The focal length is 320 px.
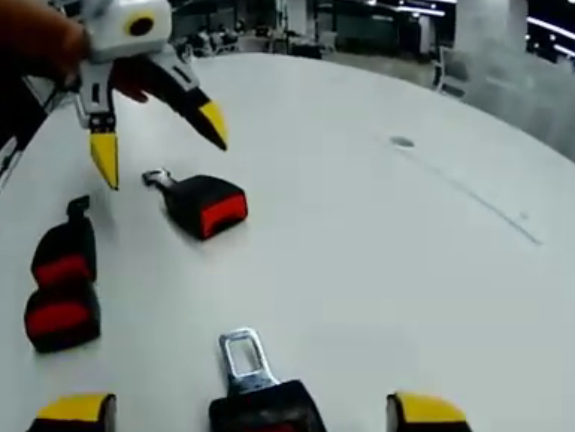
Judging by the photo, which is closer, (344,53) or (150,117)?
(150,117)

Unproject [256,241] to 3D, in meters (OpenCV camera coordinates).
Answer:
(-0.025, 0.020, 0.249)

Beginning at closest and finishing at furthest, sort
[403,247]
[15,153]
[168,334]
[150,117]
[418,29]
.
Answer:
1. [168,334]
2. [403,247]
3. [150,117]
4. [15,153]
5. [418,29]

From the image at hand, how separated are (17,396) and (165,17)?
0.31 meters

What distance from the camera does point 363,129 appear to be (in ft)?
1.65

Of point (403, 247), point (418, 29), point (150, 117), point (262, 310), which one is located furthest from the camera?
point (418, 29)

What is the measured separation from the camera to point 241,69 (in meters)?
1.06

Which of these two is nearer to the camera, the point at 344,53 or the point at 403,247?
the point at 403,247

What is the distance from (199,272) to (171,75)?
187 millimetres

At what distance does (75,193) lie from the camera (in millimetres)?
315

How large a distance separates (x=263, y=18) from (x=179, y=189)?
6.24m

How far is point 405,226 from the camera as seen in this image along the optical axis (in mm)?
276

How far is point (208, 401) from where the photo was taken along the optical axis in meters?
0.14

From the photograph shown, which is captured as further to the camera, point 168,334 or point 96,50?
point 96,50

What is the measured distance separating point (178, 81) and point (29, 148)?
0.49m

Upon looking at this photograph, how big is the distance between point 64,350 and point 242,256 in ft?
0.48

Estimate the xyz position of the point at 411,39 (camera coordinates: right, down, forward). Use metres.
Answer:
(2.372, -3.270, 4.839)

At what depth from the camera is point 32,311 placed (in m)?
0.14

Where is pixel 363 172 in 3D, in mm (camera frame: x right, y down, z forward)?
(90, -52, 361)

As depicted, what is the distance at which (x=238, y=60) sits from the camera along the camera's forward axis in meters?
1.32

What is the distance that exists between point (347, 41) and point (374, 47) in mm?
500

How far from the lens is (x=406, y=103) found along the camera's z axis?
2.319 feet

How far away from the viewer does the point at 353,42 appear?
5.15 m
